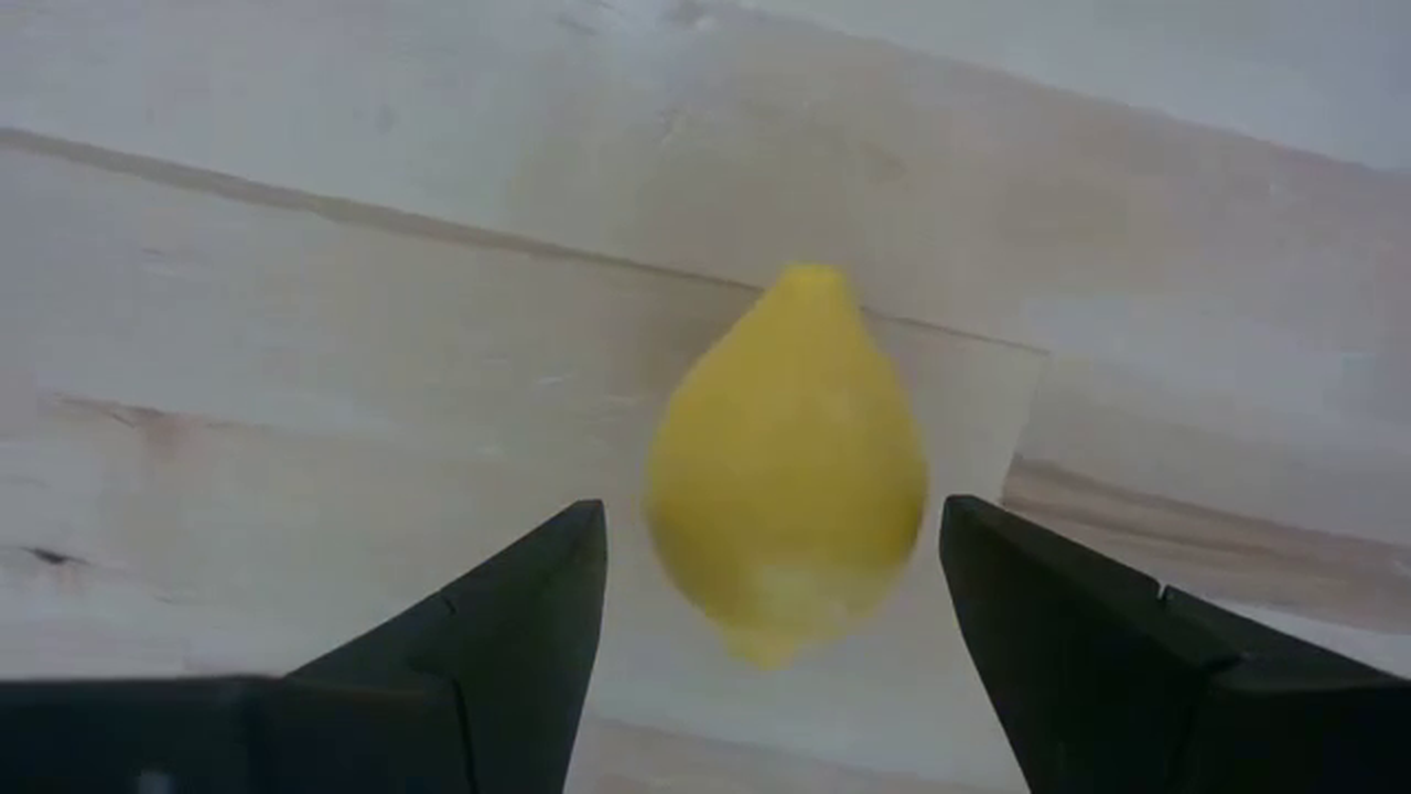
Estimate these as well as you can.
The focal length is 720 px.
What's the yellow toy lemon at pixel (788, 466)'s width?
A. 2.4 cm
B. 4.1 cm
B
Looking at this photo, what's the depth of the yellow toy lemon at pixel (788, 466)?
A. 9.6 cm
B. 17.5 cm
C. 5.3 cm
A
